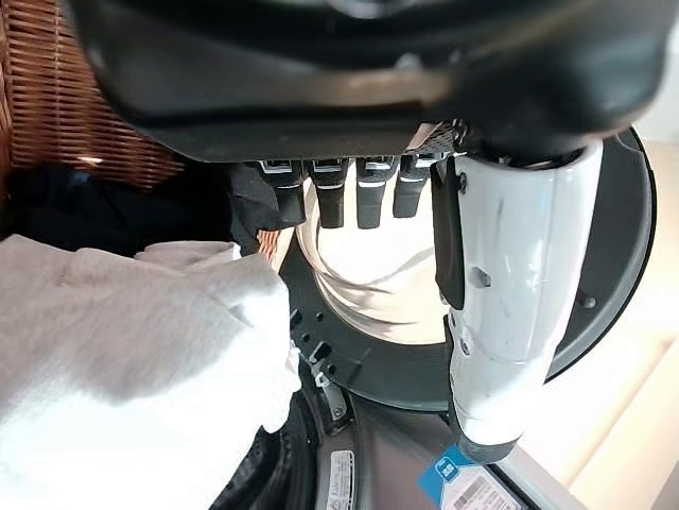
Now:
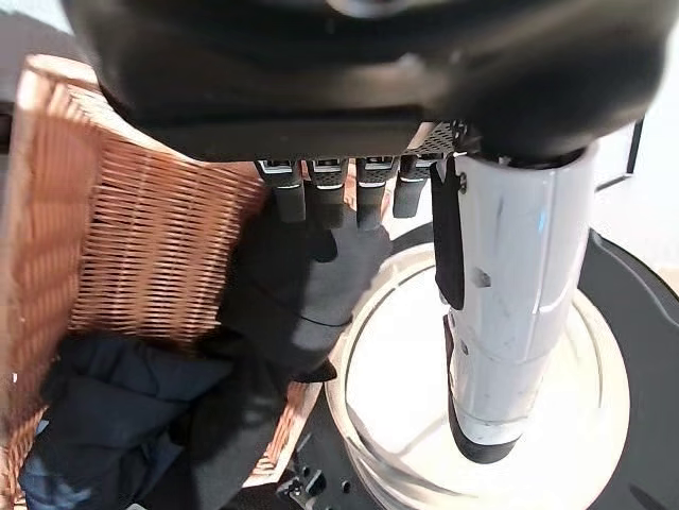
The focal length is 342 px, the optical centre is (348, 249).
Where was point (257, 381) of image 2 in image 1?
[227, 220]
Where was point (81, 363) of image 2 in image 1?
[35, 197]
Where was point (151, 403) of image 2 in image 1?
[121, 237]
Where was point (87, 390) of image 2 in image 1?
[49, 222]
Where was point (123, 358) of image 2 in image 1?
[80, 192]
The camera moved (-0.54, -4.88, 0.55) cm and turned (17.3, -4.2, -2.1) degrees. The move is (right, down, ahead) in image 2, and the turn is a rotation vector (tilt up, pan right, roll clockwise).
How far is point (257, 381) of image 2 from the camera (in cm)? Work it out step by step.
Match in image 1: (227, 220)
Lens distortion: small
Without the rotation = (227, 220) rotated by (-17.3, 4.2, 2.1) degrees = (252, 320)
Shift in y = 320 - 381 = -61 px
Pixels from centre = 320 - 249 = 71 px
Depth = (focal length × move down - pixels from centre × move ahead) / shift = (342 × (-4.88) - 71 × 0.55) / (-61) = (-1668.96 - 39.05) / (-61) = -1708.01 / (-61) = 28.0 cm
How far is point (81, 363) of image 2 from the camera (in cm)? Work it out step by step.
Match in image 1: (35, 197)
Lens distortion: small
Without the rotation = (35, 197) rotated by (-17.3, 4.2, 2.1) degrees = (80, 291)
Shift in y = 291 - 363 = -72 px
Pixels from centre = 291 - 249 = 42 px
Depth = (focal length × move down - pixels from centre × move ahead) / shift = (342 × (-4.88) - 42 × 0.55) / (-72) = (-1668.96 - 23.1) / (-72) = -1692.06 / (-72) = 23.5 cm
